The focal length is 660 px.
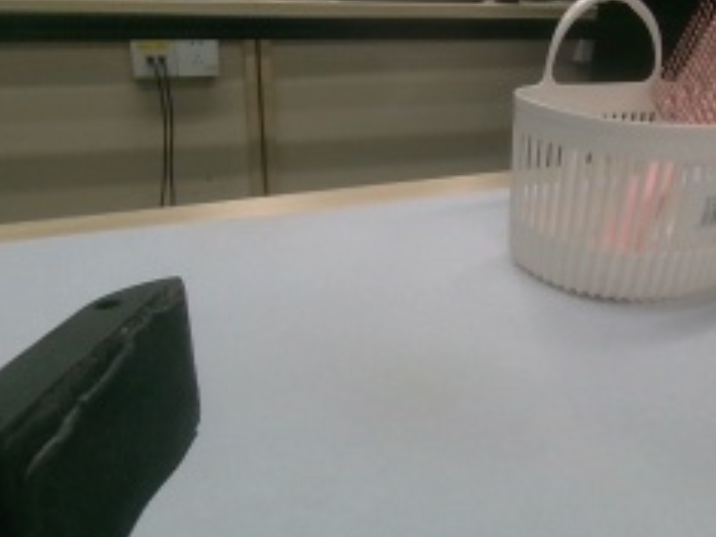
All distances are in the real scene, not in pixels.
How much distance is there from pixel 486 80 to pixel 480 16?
18.8 centimetres

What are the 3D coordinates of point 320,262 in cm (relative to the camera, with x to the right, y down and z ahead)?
(-2.1, -0.4, 39.3)

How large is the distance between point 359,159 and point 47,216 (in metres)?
0.70

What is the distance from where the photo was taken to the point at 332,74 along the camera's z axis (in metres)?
1.55

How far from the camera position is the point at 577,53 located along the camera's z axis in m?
1.61

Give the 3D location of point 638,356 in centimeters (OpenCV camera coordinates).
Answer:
(13.3, 4.2, 29.9)

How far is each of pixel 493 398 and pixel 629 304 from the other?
118mm

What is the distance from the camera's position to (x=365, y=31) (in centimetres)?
149.3

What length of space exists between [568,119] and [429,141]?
55.92 inches

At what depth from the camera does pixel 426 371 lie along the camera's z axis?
293 mm

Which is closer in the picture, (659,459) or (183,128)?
(659,459)

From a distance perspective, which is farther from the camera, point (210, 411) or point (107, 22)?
point (107, 22)

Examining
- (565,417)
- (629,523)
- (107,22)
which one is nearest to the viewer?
(629,523)

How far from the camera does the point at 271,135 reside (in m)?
1.56

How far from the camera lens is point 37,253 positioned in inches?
16.02

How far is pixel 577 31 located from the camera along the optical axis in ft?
4.91

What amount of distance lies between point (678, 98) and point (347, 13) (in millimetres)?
1192

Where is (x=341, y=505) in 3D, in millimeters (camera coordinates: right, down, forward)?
(-5, 80, 224)

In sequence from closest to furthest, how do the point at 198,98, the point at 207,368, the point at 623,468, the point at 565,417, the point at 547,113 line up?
the point at 623,468 → the point at 565,417 → the point at 207,368 → the point at 547,113 → the point at 198,98

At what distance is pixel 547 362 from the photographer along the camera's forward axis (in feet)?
0.97

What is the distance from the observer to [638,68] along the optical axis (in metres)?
1.36

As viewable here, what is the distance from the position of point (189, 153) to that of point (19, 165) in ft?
1.06

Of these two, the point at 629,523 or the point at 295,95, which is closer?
the point at 629,523
